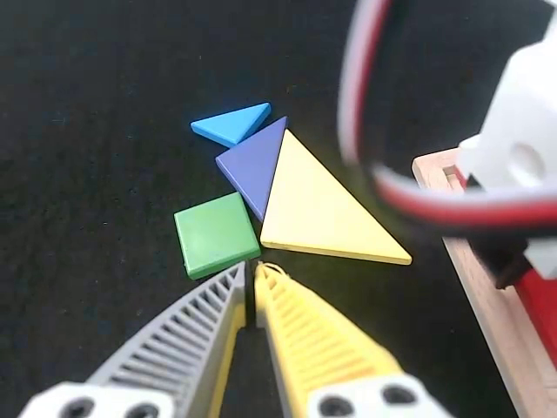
I'm wondering how far the yellow triangle at (318, 210) is from the blue triangle at (233, 124). Approx. 7.2 cm.
I'm wondering how far the green square at (216, 233) is from the purple triangle at (254, 160). Approx. 4.4 cm.
I'm wondering how far the spot at (57, 194) is from the spot at (231, 79). Approx. 12.1 cm.
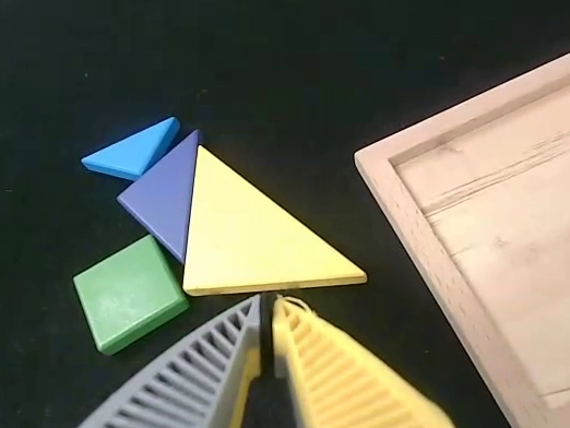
I'm wondering how far the yellow triangle at (249, 239) is from the spot at (193, 300). Approx. 3.0 cm.
I'm wondering how far the spot at (507, 135) is from the spot at (566, 349). Approx. 8.0 cm.
I'm wondering how far the spot at (531, 275) is from the spot at (458, 403). Approx. 4.8 cm.
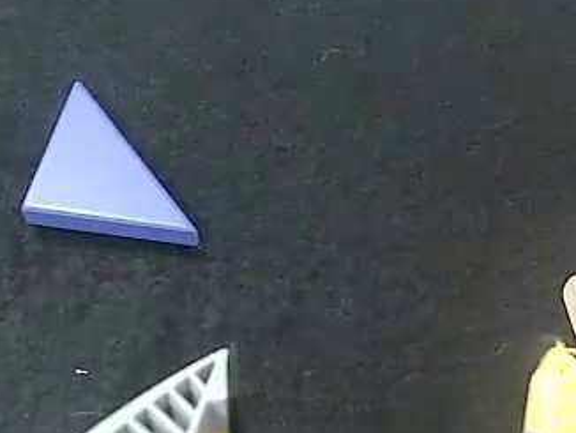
I'm wondering how far the purple triangle at (101, 179) is from the spot at (99, 89). Approx. 4.0 cm.
I'm wondering how far the spot at (52, 324) is from the spot at (66, 405). Approx. 2.2 cm.
I'm wondering how far the spot at (62, 41) is from the spot at (333, 16). Approx. 8.4 cm.
